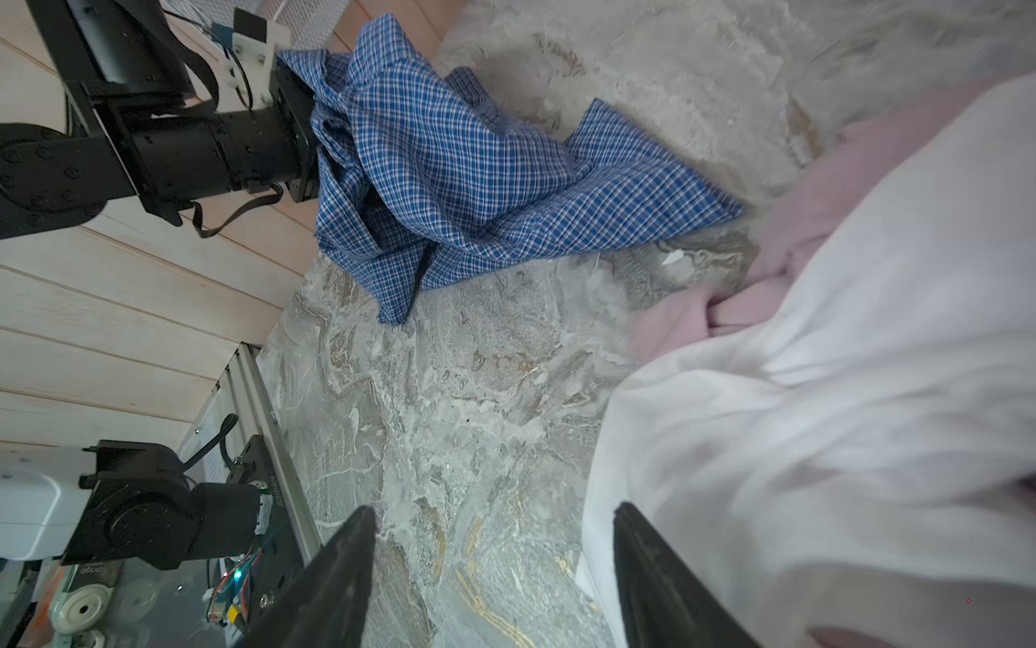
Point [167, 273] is 12.5 cm above the table.
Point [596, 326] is 0.0 cm above the table.
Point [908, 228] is 9.9 cm above the table.
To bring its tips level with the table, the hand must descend 13.0 cm.
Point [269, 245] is 3.7 cm above the table.
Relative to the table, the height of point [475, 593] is 0.0 cm.
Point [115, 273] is 17.2 cm above the table.
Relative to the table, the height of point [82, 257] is 20.5 cm.
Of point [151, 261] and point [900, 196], point [900, 196] is lower.
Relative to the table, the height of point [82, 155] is 23.3 cm.
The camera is 21.8 cm above the table.
